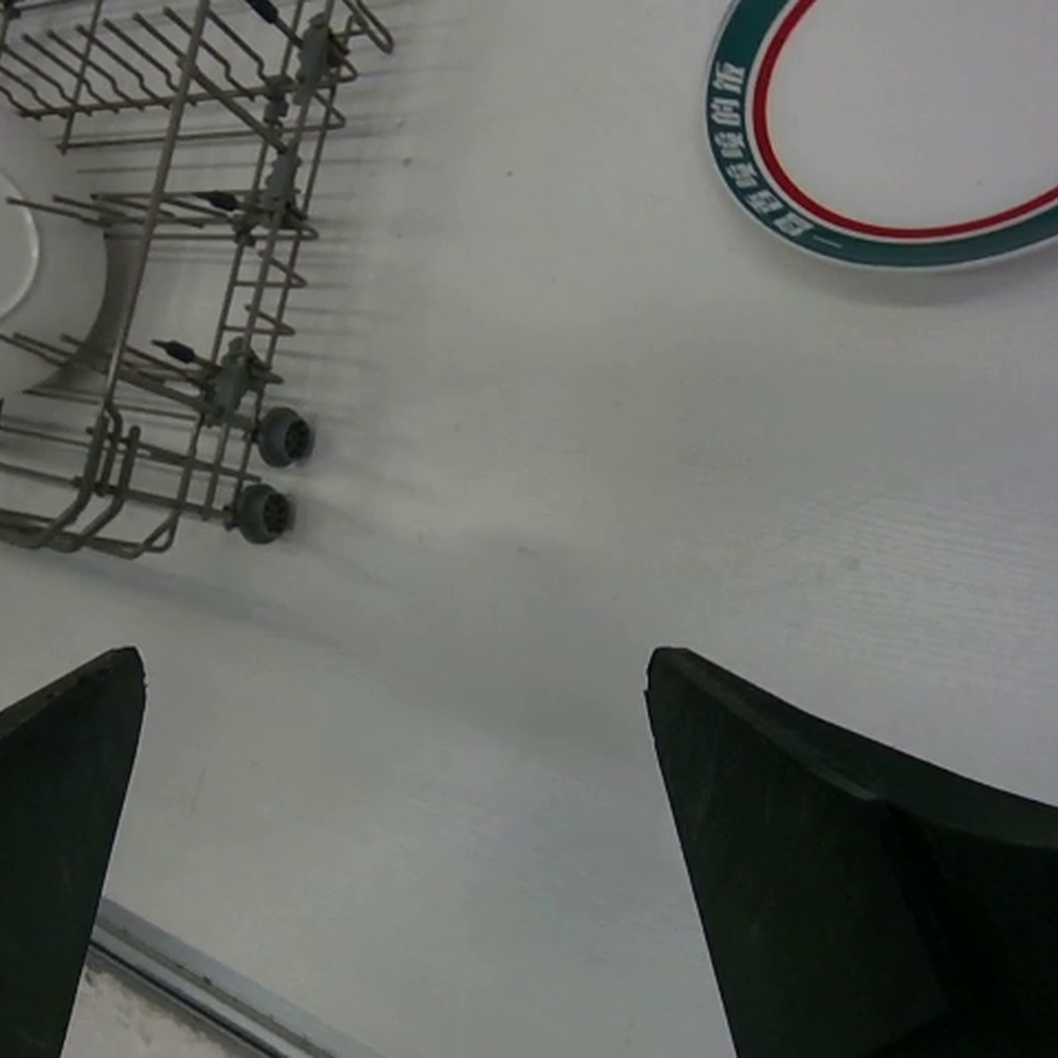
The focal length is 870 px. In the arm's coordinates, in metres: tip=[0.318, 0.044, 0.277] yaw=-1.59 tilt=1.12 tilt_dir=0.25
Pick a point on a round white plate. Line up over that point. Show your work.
Round white plate: at (893, 133)
Where the gripper would land: (704, 698)
Error right in the image ≈ 0.106 m
Error up in the image ≈ 0.249 m
Image right, in the arm's axes = (cos(yaw), sin(yaw)) = (cos(-1.59), sin(-1.59)) = (-0.019, -1.000)
Image up, in the arm's axes = (-sin(yaw), cos(yaw)) = (1.000, -0.019)
Move = error right × image right + error up × image up = 0.106 × (-0.019, -1.000) + 0.249 × (1.000, -0.019) = (0.247, -0.111) m
Target = tip + move = (0.318, 0.044) + (0.247, -0.111) = (0.565, -0.067) m
Distance to move = √(0.247² + (-0.111)²) = 0.271 m
Already lined up (within 0.02 m)? 0.271 ≥ 0.02, so no
